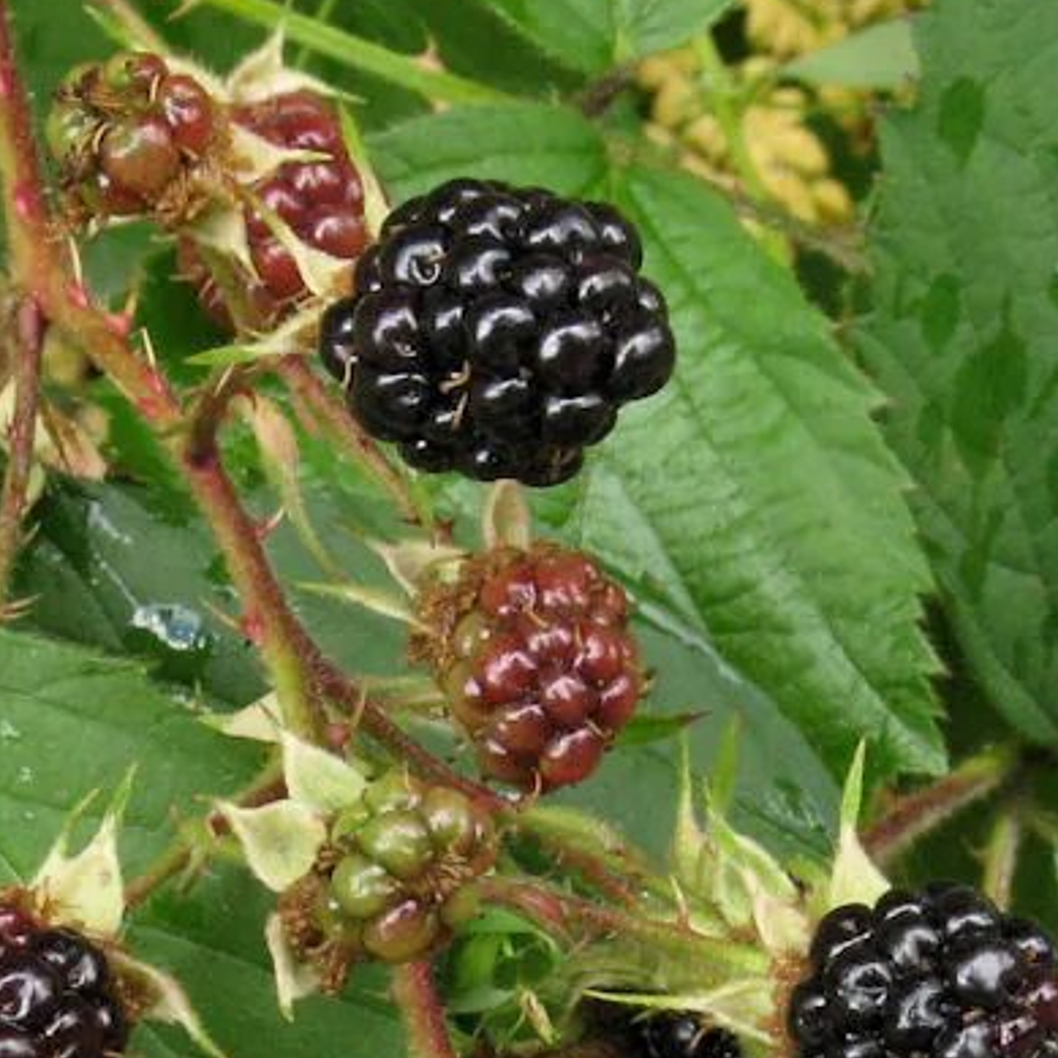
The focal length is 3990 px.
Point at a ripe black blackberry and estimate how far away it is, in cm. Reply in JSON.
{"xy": [499, 330], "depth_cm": 19.7}
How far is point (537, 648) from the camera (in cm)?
20.0
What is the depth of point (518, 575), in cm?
20.3
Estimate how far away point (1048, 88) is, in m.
0.268
